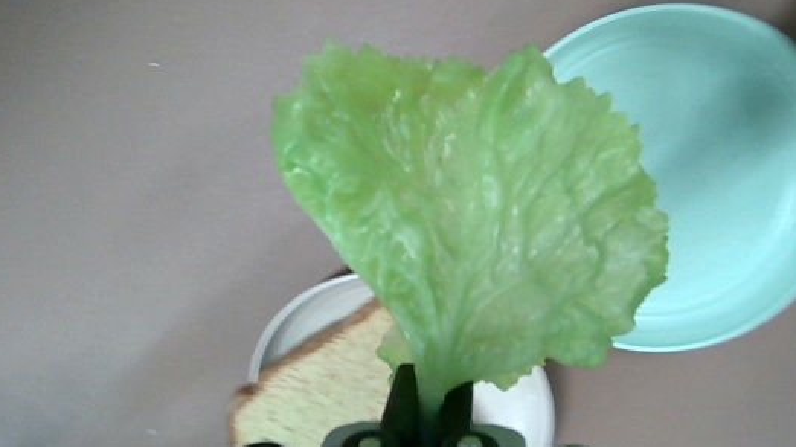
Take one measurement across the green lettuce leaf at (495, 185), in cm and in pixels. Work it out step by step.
True size ~ 7.9 cm
Edge pixels: (351, 267), (621, 114)
Size in pixels = sqrt((621 - 351)**2 + (267 - 114)**2) = 310 px
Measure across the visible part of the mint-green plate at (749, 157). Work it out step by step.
True size ~ 18.6 cm
Edge pixels: (678, 4), (753, 327)
Size in pixels = sqrt((753 - 678)**2 + (327 - 4)**2) = 332 px
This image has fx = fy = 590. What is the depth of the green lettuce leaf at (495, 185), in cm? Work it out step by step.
Distance from the camera = focal length * true size / size in pixels = 590 * 7.9 / 310 = 15.0 cm
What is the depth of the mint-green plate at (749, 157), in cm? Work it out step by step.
Distance from the camera = focal length * true size / size in pixels = 590 * 18.6 / 332 = 33.1 cm
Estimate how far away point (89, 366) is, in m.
0.427
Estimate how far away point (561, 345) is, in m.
0.149
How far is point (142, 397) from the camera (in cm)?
42.9
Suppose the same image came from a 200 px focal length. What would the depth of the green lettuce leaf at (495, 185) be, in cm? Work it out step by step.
Distance from the camera = focal length * true size / size in pixels = 200 * 7.9 / 310 = 5.1 cm
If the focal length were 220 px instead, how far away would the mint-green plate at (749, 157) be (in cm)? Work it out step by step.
Distance from the camera = focal length * true size / size in pixels = 220 * 18.6 / 332 = 12.3 cm
